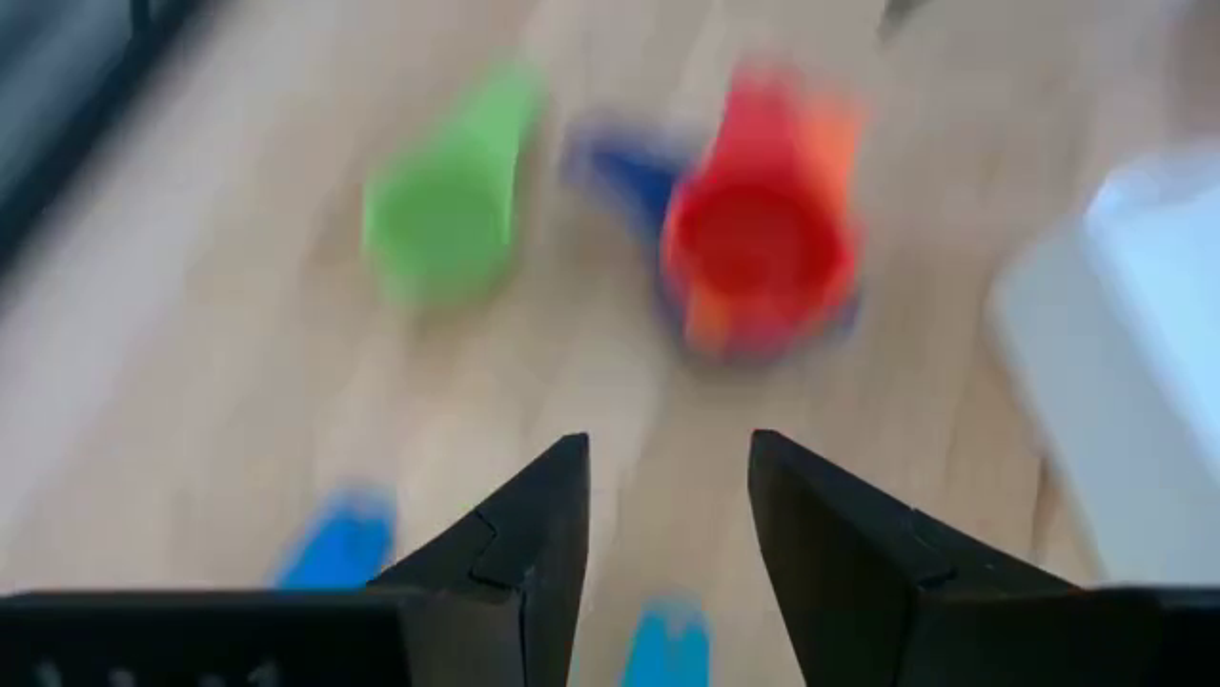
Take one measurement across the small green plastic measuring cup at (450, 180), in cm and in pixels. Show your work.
Actual size: about 6.0 cm
Edge pixels: (386, 168), (514, 192)
Size in pixels = sqrt((514 - 386)^2 + (192 - 168)^2) = 130 px
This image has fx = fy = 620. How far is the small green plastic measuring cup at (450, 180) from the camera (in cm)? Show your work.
Distance = focal length * actual size / size in pixels = 620 * 6.0 / 130 = 28.6 cm
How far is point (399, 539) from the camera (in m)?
0.261
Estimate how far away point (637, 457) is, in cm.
28.0
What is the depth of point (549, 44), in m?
0.340
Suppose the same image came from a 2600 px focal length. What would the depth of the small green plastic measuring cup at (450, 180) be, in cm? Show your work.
Distance = focal length * actual size / size in pixels = 2600 * 6.0 / 130 = 120.0 cm
